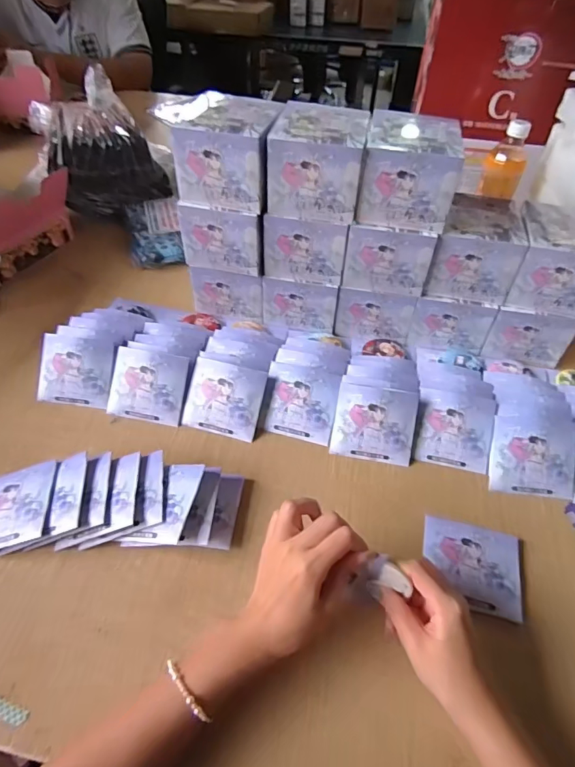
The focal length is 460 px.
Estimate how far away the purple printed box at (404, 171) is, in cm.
56.8
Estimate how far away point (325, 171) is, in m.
0.522
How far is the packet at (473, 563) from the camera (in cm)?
46.8
